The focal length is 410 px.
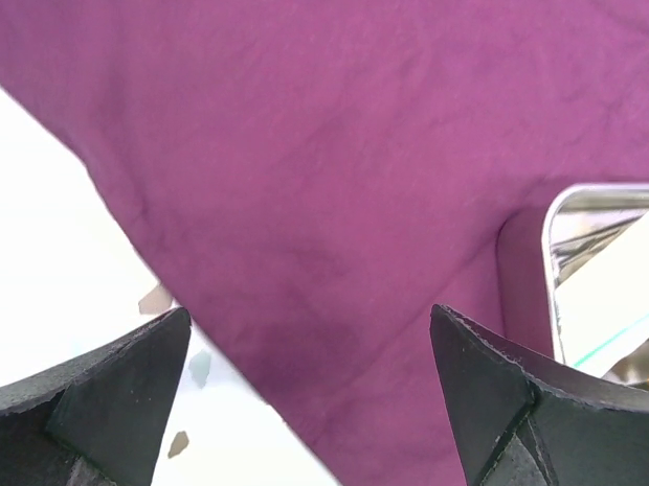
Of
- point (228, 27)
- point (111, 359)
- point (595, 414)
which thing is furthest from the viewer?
point (228, 27)

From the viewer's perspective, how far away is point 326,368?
0.665ft

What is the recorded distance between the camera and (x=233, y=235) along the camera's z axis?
0.650 feet

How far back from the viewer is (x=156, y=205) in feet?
0.624

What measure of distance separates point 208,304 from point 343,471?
0.106 meters

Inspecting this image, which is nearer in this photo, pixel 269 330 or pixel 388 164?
pixel 269 330

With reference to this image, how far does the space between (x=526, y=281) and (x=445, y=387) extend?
110 mm

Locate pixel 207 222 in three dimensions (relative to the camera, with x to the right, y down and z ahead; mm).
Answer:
(-56, -10, 196)

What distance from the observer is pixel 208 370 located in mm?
189

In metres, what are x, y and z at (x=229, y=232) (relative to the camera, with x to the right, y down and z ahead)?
(-0.046, -0.005, 0.198)

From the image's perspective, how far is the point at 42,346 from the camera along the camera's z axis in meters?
0.174

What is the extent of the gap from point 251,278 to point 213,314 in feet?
0.080

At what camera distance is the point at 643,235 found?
240mm

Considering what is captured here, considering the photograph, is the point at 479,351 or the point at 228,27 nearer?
the point at 479,351

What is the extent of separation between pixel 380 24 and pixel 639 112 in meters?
0.200

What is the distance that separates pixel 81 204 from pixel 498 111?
0.772 ft

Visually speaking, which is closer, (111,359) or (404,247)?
(111,359)

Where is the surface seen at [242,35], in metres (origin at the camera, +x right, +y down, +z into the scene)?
(-0.042, -0.107, 0.211)

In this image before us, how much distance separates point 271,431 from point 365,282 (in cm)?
8.6

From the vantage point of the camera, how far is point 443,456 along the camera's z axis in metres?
0.215

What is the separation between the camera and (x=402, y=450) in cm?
20.9

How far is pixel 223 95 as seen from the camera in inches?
8.05

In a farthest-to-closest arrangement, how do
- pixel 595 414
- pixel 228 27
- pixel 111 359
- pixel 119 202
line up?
pixel 228 27, pixel 119 202, pixel 111 359, pixel 595 414
